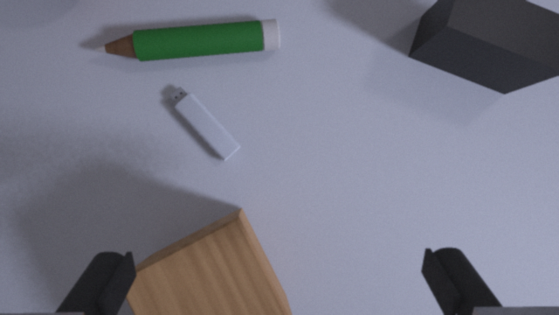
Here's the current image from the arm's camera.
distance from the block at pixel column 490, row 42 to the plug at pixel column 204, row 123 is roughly 14.9 centimeters
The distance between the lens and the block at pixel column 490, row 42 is 17.3 centimeters.
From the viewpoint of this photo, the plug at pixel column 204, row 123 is 19.5 centimeters away.
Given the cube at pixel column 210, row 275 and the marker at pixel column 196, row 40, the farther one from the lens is the marker.
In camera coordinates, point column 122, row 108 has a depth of 20.0 centimeters.
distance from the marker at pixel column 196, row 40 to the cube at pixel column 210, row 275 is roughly 11.9 centimeters
